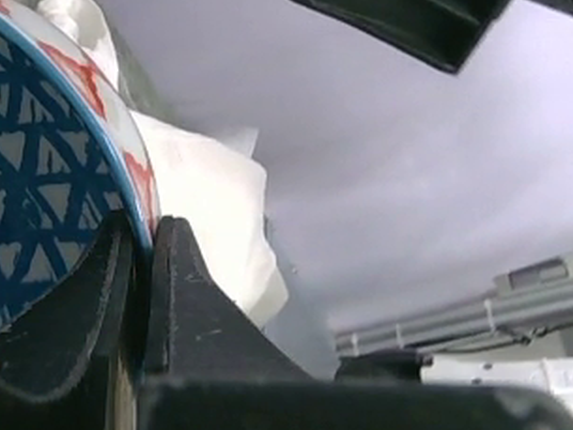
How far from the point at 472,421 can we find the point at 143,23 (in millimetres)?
638

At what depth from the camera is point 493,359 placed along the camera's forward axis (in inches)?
35.63

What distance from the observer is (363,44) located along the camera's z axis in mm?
669

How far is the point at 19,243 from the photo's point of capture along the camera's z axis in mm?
172

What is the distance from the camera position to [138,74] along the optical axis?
631 mm

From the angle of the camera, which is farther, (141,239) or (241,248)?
(241,248)

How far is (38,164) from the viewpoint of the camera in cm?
16.7

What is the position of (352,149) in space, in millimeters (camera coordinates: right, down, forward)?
(65, -67, 758)

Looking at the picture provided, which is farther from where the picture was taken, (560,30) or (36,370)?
(560,30)

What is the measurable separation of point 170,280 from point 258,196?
521mm

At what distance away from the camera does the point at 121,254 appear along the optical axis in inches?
4.56

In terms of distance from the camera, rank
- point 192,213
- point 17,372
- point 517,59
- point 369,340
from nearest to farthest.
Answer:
1. point 17,372
2. point 192,213
3. point 517,59
4. point 369,340

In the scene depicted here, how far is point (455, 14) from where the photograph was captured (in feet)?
0.998

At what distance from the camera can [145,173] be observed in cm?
13.4

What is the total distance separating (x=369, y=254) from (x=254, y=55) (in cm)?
30.5

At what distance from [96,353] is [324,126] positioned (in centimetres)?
66.7

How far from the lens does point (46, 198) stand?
16.8 cm

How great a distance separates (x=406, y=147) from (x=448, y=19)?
45.1cm

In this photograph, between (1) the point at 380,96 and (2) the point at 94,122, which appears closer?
(2) the point at 94,122

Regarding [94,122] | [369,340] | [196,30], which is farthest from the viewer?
[369,340]

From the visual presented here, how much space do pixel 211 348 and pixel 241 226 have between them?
0.512 metres

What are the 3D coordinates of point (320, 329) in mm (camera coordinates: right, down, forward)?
(37, 135, 907)

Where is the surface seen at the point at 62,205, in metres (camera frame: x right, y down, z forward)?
(-0.052, -0.002, 0.167)
